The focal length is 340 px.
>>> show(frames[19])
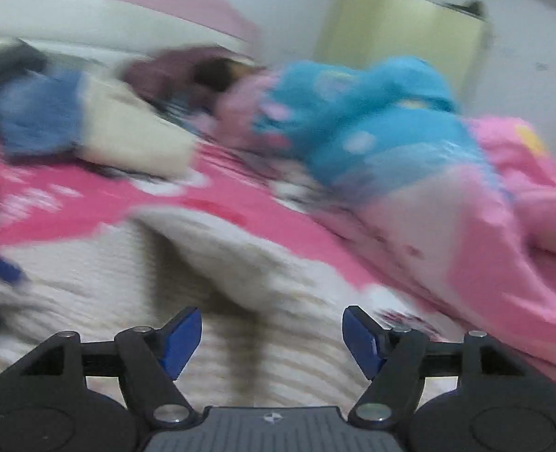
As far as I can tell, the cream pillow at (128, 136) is 25.7 inches from the camera.
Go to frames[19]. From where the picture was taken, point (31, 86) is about 22.4 inches away.
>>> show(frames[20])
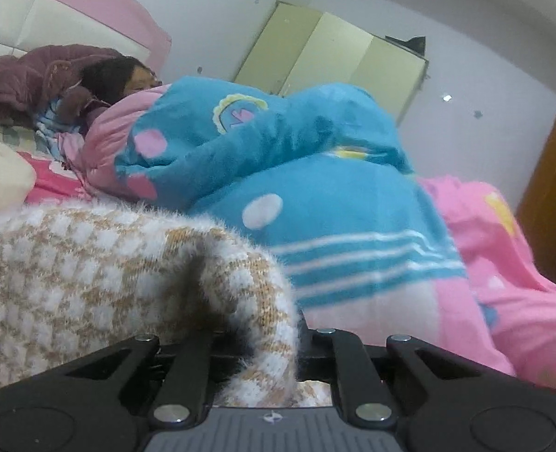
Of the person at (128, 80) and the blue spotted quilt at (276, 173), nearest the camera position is the blue spotted quilt.
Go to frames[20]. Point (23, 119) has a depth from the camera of 28.1 inches.
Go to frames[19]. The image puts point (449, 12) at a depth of 67.9 inches.
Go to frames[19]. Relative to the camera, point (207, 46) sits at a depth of 50.2 inches.
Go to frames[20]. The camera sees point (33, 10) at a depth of 27.9 inches.
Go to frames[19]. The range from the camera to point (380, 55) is 79.1 inches.
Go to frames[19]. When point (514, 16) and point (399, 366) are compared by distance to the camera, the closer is point (399, 366).
